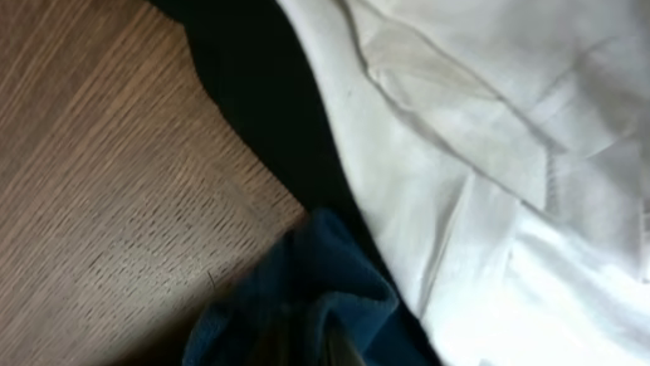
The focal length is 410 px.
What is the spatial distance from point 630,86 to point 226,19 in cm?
11.0

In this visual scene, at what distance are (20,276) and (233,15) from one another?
15.2 cm

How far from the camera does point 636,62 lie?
10.5 centimetres

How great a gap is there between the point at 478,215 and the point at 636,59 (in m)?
0.056

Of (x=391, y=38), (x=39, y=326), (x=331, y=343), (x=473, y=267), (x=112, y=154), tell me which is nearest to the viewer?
(x=331, y=343)

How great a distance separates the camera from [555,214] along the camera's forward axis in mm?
123

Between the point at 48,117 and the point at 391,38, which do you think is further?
the point at 48,117

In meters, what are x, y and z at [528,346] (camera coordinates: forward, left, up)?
(0.138, -0.068, -0.054)

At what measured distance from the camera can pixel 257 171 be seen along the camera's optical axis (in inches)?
5.82

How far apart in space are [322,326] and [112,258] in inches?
4.75

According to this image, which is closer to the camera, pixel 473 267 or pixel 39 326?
pixel 473 267

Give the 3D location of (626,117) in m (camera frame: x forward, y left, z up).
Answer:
(0.110, -0.080, 0.017)

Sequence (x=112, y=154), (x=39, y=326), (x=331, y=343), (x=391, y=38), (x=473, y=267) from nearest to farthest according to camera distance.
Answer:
(x=331, y=343)
(x=391, y=38)
(x=473, y=267)
(x=112, y=154)
(x=39, y=326)

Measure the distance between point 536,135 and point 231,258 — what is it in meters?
0.112

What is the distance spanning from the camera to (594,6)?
10.3cm

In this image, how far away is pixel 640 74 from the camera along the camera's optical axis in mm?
105

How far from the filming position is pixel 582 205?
4.77 inches

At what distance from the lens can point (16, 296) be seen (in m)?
0.177

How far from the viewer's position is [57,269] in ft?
0.559

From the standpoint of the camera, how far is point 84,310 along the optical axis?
0.173 metres

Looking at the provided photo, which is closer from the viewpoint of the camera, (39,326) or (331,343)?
(331,343)

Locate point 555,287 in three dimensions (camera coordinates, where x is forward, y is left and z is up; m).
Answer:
(0.130, -0.072, -0.033)

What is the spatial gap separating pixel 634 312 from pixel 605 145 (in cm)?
5.6
